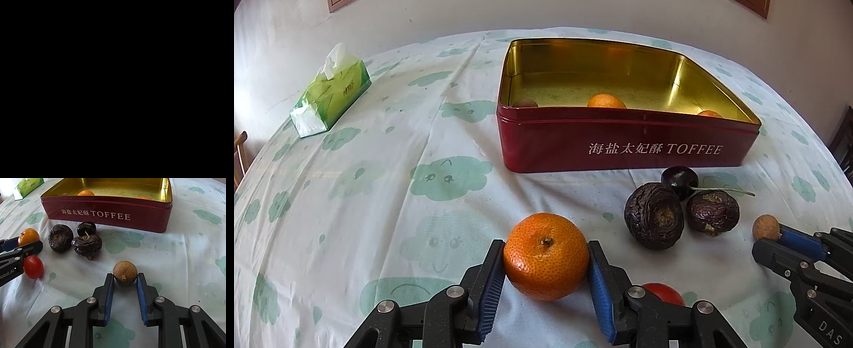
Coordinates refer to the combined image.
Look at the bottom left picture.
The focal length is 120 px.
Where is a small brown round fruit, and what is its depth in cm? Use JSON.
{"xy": [124, 272], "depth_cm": 11.3}
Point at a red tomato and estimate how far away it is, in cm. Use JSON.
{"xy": [33, 267], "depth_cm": 11.6}
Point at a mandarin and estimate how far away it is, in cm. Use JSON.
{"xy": [28, 235], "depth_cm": 14.1}
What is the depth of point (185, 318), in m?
0.063
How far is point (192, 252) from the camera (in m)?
0.149
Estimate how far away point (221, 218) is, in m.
0.201
